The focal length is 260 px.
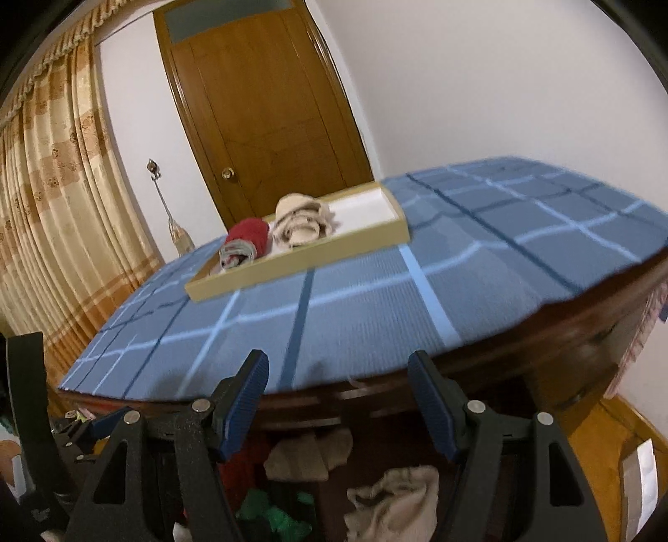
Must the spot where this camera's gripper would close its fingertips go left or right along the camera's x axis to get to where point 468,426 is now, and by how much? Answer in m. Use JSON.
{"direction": "right", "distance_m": 0.039}

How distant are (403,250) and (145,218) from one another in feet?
4.722

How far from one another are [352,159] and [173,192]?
3.329 ft

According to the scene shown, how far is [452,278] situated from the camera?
0.195m

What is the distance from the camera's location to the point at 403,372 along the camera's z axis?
142mm

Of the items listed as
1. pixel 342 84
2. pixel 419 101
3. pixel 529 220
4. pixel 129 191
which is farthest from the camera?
pixel 342 84

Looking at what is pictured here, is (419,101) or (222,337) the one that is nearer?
(222,337)

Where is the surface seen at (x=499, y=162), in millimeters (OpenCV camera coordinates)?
(414, -320, 504)

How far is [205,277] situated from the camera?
1.208 ft

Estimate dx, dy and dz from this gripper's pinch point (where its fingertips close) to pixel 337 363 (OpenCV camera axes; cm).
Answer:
(-0.1, 1.3, 3.3)

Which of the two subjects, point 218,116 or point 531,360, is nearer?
point 531,360

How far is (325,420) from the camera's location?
0.149 meters

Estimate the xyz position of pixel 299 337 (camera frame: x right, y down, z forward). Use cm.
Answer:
(-3.0, 3.9, 19.9)

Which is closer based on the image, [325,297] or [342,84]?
[325,297]

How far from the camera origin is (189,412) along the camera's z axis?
0.065m

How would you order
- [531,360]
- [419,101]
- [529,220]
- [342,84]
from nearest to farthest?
[531,360]
[529,220]
[419,101]
[342,84]

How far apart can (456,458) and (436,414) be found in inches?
0.75

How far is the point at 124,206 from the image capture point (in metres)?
0.946

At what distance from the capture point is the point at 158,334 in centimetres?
28.9

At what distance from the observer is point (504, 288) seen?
0.158 metres

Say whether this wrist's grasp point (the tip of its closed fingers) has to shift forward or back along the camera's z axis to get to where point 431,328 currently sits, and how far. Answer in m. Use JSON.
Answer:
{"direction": "forward", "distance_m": 0.030}

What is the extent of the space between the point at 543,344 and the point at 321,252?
9.12 inches

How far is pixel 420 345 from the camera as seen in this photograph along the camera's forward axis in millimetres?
151

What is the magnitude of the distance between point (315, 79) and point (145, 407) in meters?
1.550

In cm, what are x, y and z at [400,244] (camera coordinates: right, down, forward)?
(6.9, -4.8, 27.7)

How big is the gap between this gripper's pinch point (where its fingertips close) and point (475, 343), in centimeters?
8.2

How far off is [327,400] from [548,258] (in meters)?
0.211
